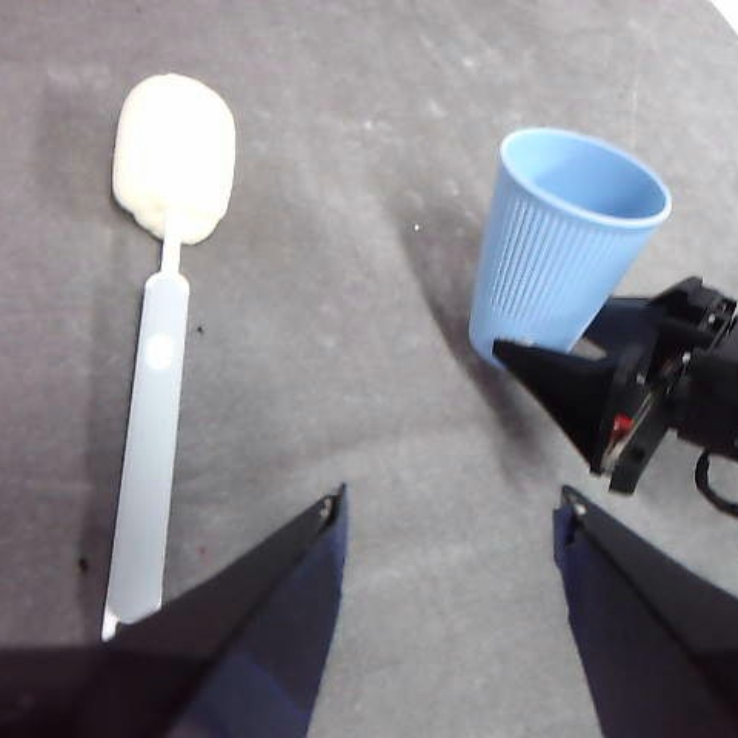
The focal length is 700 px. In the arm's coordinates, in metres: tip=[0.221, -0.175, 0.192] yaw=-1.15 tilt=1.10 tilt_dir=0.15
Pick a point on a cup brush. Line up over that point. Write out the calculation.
Cup brush: at (154, 400)
Going straight down, the gripper lands at: (229, 719)
Gap right in the picture ≈ -0.059 m
Gap up in the picture ≈ 0.111 m
Picture right, in the arm's axes = (cos(yaw), sin(yaw)) = (cos(-1.15), sin(-1.15)) = (0.408, -0.913)
Picture up, in the arm's axes = (-sin(yaw), cos(yaw)) = (0.913, 0.408)
Move = gap right × picture right + gap up × picture up = -0.059 × (0.408, -0.913) + 0.111 × (0.913, 0.408) = (0.077, 0.099) m
New position = tip + move = (0.221, -0.175) + (0.077, 0.099) = (0.298, -0.076) m
Length of the move = √(0.077² + 0.099²) = 0.125 m
Lined up already (within 0.02 m)? 0.125 ≥ 0.02, so no
